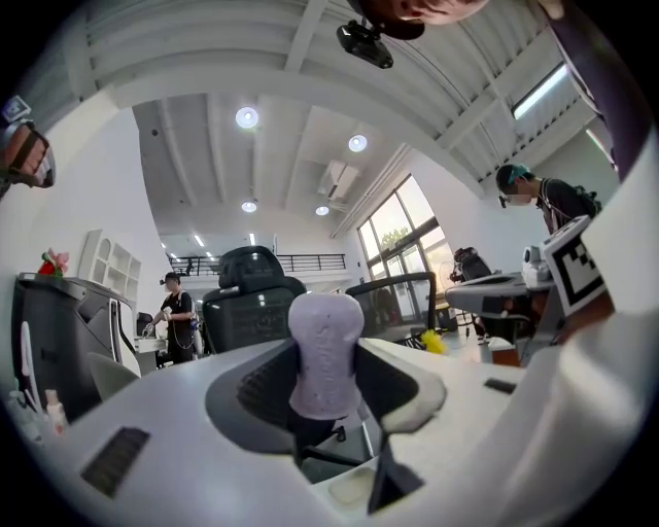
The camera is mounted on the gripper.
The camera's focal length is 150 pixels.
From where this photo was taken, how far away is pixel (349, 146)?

About 141.1 inches from the camera.

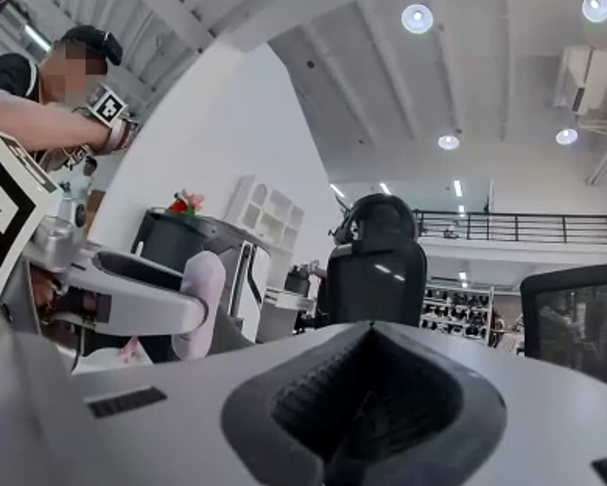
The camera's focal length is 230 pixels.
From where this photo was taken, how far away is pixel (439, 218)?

About 202.4 inches from the camera.

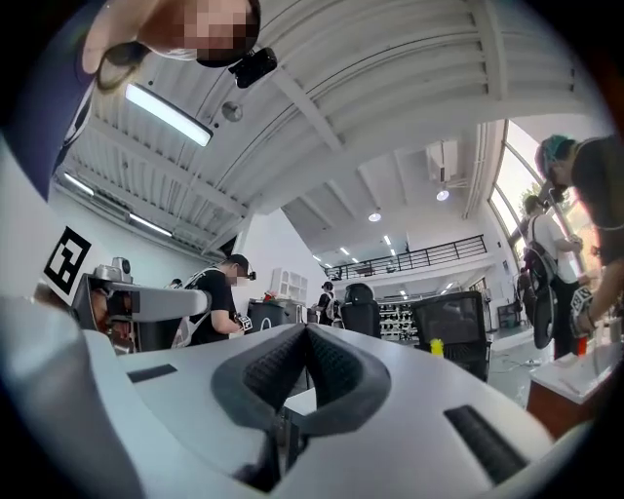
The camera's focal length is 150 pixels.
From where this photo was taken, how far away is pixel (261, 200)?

About 80.8 inches from the camera.

